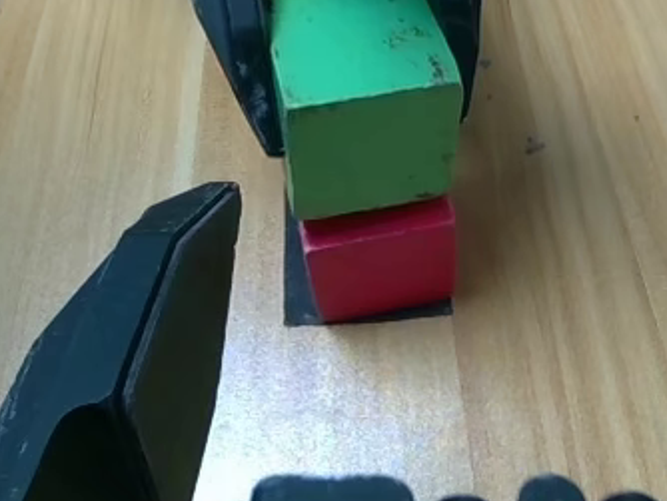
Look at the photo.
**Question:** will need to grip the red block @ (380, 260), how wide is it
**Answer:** The red block @ (380, 260) measures 0.040 m across.

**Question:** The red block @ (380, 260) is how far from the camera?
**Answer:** Measured from the camera, the red block @ (380, 260) is 0.212 m away.

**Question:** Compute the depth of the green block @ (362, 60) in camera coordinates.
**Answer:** Relative to the camera, the green block @ (362, 60) sits at a depth of 0.180 m.

